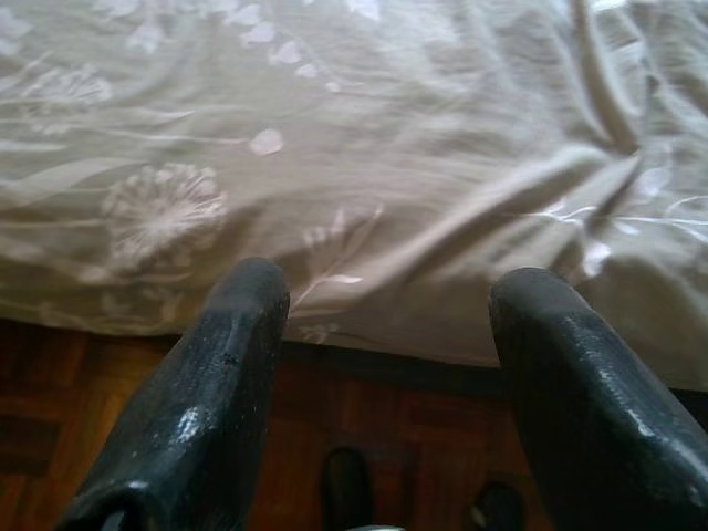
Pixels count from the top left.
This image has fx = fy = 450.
Q: Give the depth of the spot at (350, 251) relative to the camera.
a. 1302 millimeters
b. 310 millimeters
c. 151 millimeters
d. 635 millimeters
A: b. 310 millimeters
Q: Is it the spot at (230, 386) or the spot at (189, 63) that's farther from the camera?
a. the spot at (230, 386)
b. the spot at (189, 63)
A: b. the spot at (189, 63)
Q: Distance of the spot at (183, 154) from the lens?
a. 311 millimeters
b. 484 millimeters
c. 200 millimeters
A: a. 311 millimeters
Q: Estimate depth: the spot at (371, 121).
a. 325 millimeters
b. 188 millimeters
A: a. 325 millimeters
Q: Say the depth of the spot at (409, 47).
a. 345 millimeters
b. 602 millimeters
A: a. 345 millimeters
Q: More than 150 millimeters between the camera and the spot at (664, 94)?
a. No
b. Yes
A: b. Yes
Q: I'm wondering how far the spot at (409, 47) is from the spot at (189, 63).
a. 48 millimeters
b. 168 millimeters
c. 90 millimeters
A: b. 168 millimeters
